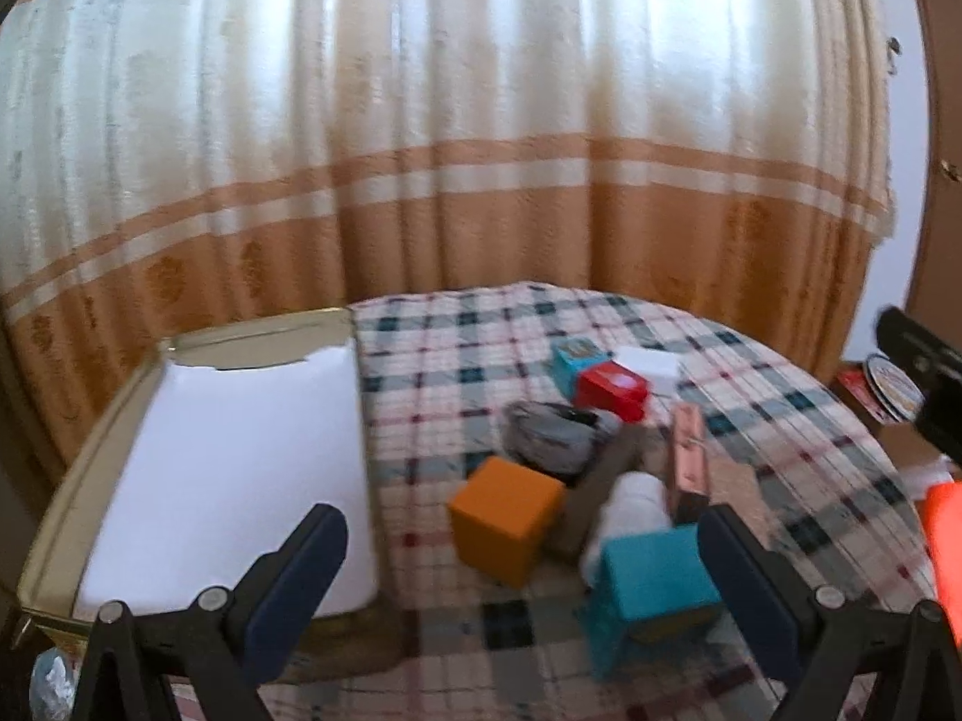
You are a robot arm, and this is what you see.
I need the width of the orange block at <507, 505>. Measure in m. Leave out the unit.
0.042
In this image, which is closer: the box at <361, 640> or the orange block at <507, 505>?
box
